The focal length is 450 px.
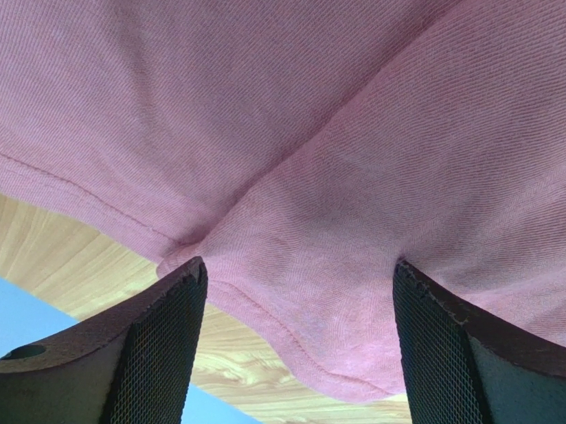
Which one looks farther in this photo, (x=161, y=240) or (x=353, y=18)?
(x=161, y=240)

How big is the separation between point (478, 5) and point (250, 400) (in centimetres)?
32.9

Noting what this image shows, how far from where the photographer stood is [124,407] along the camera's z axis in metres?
0.082

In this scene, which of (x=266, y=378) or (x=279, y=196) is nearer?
(x=279, y=196)

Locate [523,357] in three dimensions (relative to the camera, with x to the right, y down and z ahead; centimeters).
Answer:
(3.9, 2.3, 7.0)

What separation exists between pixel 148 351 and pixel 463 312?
68mm

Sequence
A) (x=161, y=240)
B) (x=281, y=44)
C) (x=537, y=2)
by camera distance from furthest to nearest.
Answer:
(x=161, y=240) → (x=281, y=44) → (x=537, y=2)

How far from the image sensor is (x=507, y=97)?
0.085 m

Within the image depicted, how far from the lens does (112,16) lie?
0.336 ft

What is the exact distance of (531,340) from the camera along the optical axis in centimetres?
8.2

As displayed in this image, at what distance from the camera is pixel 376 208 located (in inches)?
4.83

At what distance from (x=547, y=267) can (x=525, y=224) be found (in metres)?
0.019

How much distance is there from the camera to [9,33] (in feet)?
0.367

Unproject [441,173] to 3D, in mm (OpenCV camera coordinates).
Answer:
(38, -9, 106)

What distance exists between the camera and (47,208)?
0.175 m

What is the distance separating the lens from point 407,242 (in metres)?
0.130

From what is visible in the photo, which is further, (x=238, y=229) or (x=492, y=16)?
(x=238, y=229)

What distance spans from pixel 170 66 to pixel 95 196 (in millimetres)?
77

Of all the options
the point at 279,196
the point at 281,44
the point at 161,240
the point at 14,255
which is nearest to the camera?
the point at 281,44

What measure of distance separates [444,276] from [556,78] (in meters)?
0.072

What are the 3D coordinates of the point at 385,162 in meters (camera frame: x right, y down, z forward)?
(0.025, -0.012, 0.109)

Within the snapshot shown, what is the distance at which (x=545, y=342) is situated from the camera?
80mm

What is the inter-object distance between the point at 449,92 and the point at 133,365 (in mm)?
82
